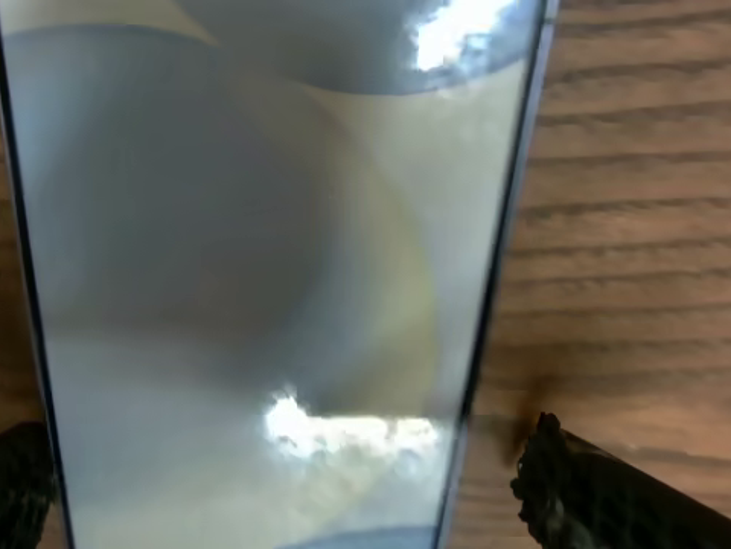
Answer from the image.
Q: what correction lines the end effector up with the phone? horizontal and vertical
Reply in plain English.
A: Jog 0.4 centimeters left and 4.0 centimeters up.
